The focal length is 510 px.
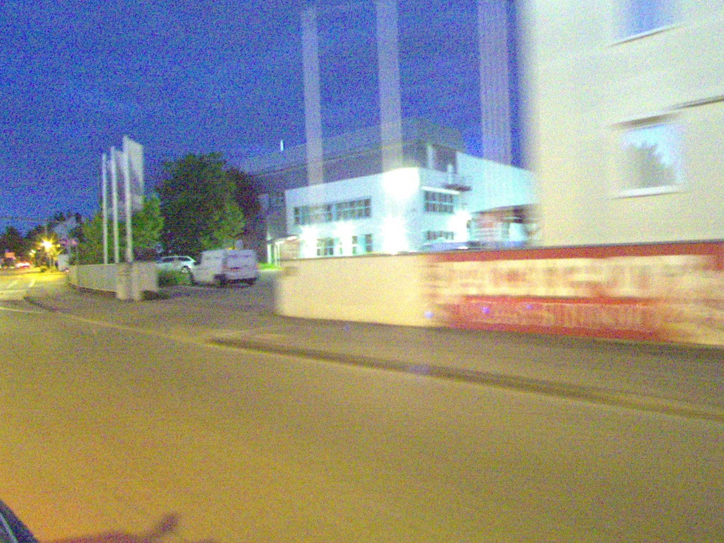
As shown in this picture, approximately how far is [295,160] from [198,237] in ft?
45.2

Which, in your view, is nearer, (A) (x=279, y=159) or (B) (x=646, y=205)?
(B) (x=646, y=205)

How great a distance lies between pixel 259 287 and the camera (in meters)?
28.9

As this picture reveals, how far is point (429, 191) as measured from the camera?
4606 centimetres

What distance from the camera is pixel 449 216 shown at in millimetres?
50024

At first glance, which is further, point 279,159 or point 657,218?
point 279,159

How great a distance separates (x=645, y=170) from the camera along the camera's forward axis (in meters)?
9.64

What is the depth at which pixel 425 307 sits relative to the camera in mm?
10032

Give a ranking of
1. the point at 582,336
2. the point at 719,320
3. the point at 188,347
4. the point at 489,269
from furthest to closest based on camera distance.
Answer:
the point at 188,347
the point at 489,269
the point at 582,336
the point at 719,320

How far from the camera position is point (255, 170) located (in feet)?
201

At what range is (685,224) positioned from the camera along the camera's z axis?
29.1 feet

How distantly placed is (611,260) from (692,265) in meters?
1.09

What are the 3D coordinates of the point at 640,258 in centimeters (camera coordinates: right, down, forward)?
(413, -18, 727)

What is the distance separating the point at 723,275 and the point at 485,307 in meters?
3.73

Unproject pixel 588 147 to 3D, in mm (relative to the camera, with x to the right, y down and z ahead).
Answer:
(4603, -2449, 10012)

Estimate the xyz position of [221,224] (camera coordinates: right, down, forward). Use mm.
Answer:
(-12840, -4241, 48491)

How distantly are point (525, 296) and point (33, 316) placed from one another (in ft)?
63.9

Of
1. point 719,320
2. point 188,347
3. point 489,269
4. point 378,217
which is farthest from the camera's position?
point 378,217

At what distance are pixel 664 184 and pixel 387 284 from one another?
227 inches

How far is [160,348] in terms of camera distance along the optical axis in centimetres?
1112

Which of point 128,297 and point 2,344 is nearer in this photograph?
point 2,344

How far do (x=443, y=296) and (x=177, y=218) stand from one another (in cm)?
4476

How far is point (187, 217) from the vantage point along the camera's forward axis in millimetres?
48466
